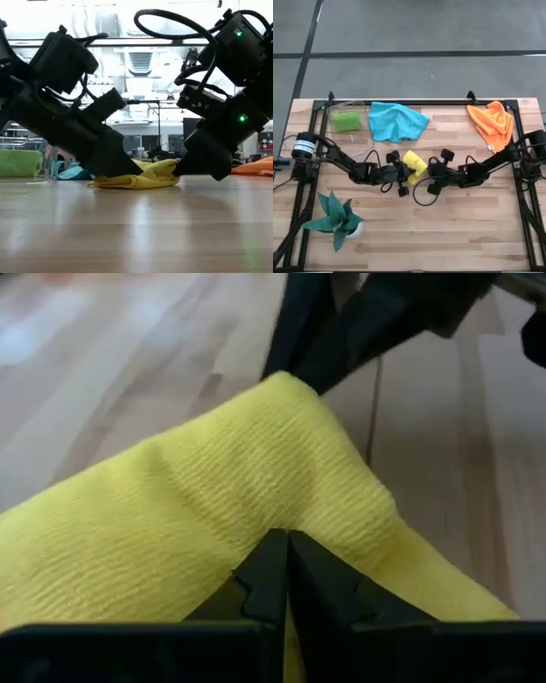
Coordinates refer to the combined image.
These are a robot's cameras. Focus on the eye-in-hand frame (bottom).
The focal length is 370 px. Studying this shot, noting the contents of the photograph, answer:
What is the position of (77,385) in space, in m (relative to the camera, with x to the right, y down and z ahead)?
(-0.115, -0.055, 0.210)

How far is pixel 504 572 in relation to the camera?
119 mm

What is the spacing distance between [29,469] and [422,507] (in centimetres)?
17.4

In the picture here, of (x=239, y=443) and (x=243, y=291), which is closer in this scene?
(x=239, y=443)

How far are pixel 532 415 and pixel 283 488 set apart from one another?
124mm

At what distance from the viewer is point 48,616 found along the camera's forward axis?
7.9cm

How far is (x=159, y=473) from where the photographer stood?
0.341 feet

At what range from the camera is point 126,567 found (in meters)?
0.087

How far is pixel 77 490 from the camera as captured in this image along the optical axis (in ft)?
0.327

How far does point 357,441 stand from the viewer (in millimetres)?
160

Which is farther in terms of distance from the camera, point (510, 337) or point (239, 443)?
point (510, 337)

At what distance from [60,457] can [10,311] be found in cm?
21.0

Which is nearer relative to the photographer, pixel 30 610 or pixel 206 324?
pixel 30 610

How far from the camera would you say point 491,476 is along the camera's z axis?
142 millimetres

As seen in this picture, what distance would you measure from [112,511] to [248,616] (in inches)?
2.15

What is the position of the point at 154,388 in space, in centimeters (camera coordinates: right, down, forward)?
(-6.5, -4.9, 19.9)

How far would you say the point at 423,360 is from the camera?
0.190 metres
